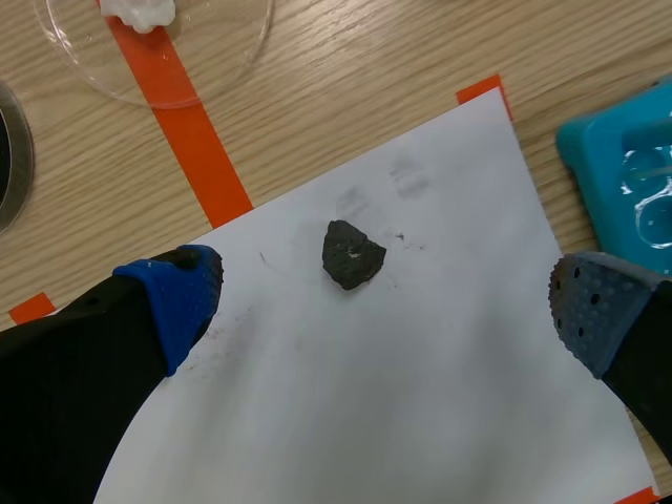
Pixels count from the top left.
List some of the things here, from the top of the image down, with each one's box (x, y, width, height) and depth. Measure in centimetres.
- clear petri dish: [34, 0, 240, 108]; 16.5 cm
- orange tape strip: [107, 18, 146, 210]; 16.5 cm
- orange tape strip: [457, 74, 55, 47]; 16.9 cm
- blue plastic tray: [556, 78, 116, 196]; 16.0 cm
- black round metal container: [0, 82, 35, 150]; 16.8 cm
- white paper sheet: [97, 90, 556, 414]; 18.8 cm
- dark grey rock: [322, 220, 64, 71]; 16.2 cm
- orange tape strip: [9, 292, 47, 32]; 18.0 cm

